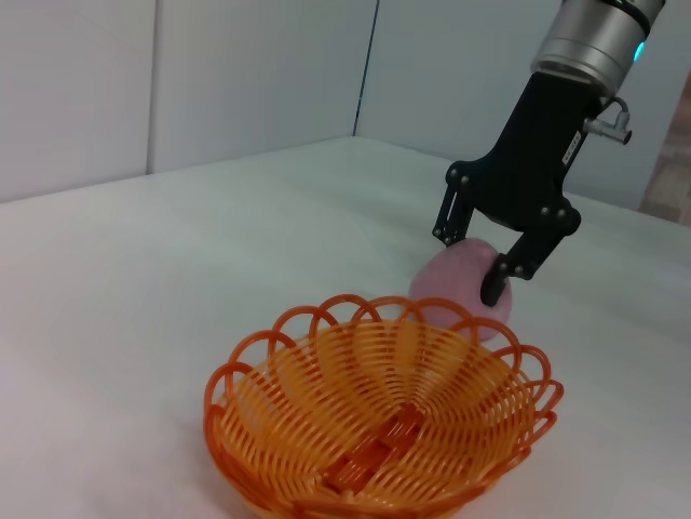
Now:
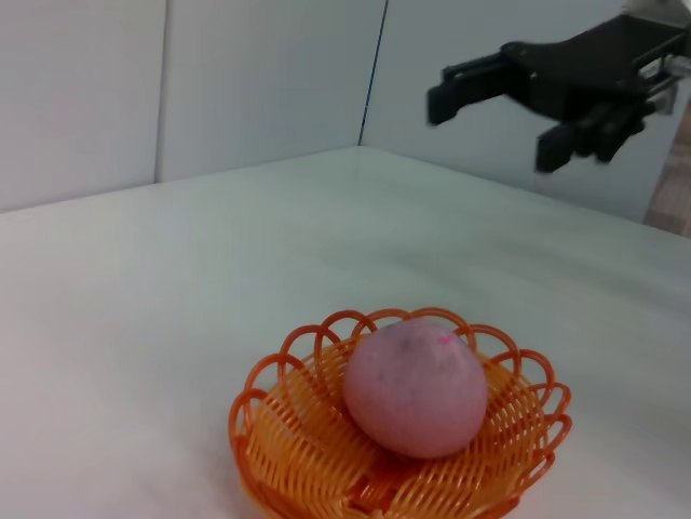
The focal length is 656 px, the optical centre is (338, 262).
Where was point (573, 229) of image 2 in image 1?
hidden
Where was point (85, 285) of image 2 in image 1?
[74, 276]
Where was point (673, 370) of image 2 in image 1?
[668, 358]
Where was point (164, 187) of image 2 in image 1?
[155, 178]
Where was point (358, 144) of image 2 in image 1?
[353, 134]
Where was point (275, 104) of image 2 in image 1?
[268, 94]
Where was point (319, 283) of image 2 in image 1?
[311, 273]
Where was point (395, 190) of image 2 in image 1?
[390, 181]
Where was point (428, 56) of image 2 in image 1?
[422, 46]
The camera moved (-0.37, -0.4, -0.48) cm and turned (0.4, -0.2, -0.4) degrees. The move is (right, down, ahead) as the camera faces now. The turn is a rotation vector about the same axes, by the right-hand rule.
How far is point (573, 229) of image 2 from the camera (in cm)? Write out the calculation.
In image 1: hidden, so can't triangulate
Depth by eye ≈ 70.4 cm
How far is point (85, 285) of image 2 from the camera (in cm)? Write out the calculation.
In image 1: (74, 276)
Lens distortion: small
Without the rotation = (74, 276) rotated by (-0.4, 0.2, 0.4) degrees = (77, 279)
Disparity in x = 77 - 85 = -8 px, too small to triangulate
Depth by eye ≈ 41.1 cm
